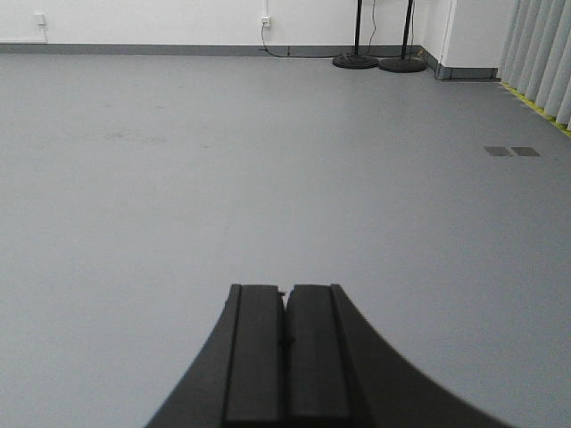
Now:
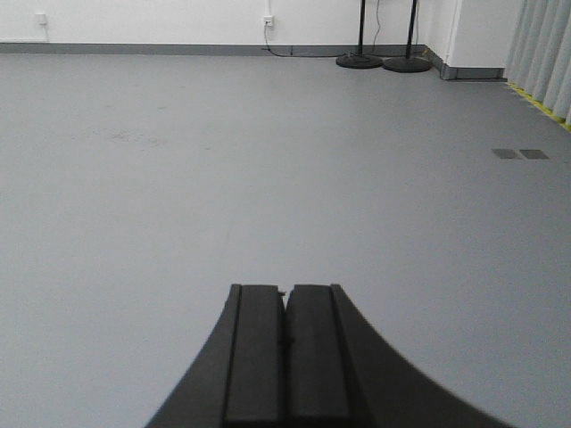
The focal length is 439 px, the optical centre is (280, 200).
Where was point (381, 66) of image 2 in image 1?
[377, 66]
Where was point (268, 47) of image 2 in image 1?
[266, 48]
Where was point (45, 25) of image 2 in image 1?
[44, 25]
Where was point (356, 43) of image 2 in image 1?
[352, 43]
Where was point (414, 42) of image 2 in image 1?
[409, 42]
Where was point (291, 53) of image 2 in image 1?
[288, 54]
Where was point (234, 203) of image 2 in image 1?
[232, 200]
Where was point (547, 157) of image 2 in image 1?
[538, 154]
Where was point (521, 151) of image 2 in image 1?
[513, 148]
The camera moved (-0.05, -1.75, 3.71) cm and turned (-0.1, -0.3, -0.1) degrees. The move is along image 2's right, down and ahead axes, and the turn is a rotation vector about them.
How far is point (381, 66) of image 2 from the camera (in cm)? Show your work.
In image 1: (377, 66)
Lens distortion: small
With the camera's turn undone = (377, 66) rotated by (0.1, 0.3, 0.1) degrees = (380, 65)
Shift in x = 380 - 381 = -1 px, too small to triangulate
Depth by eye: about 361.2 cm
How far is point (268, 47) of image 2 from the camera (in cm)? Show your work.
In image 1: (266, 48)
Lens distortion: small
With the camera's turn undone = (266, 48) rotated by (0.1, 0.3, 0.1) degrees = (269, 47)
Shift in x = 269 - 268 = 1 px, too small to triangulate
Depth by eye: about 395.2 cm
